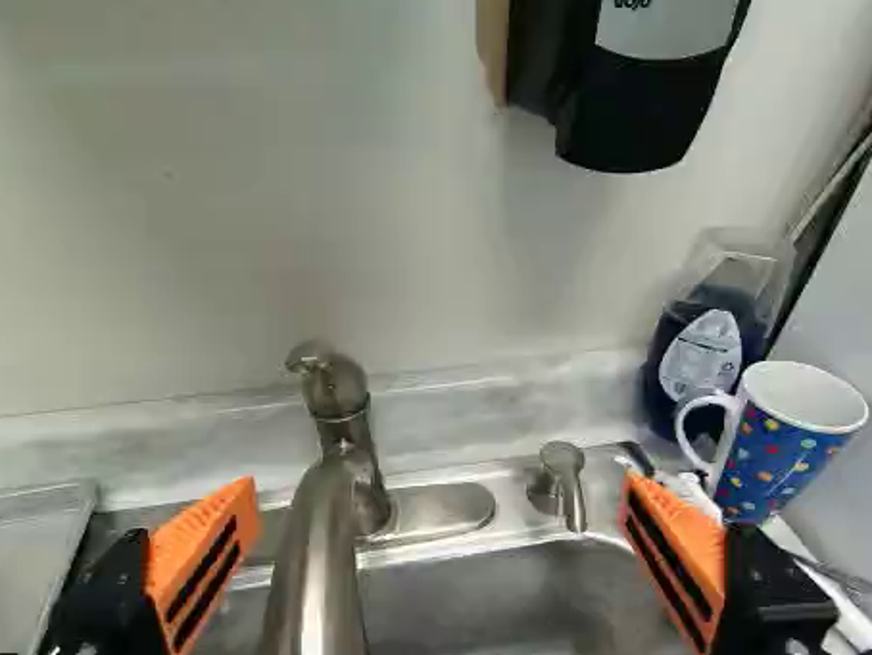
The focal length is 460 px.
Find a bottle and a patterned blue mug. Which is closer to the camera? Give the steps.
Bottle: at (713, 331), depth ≈ 40.4 cm
Patterned blue mug: at (794, 413), depth ≈ 36.5 cm
Compare the depths: 36.5 < 40.4
Answer: patterned blue mug
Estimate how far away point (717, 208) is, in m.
0.416
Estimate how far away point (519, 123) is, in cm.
34.7
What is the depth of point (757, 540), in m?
0.127
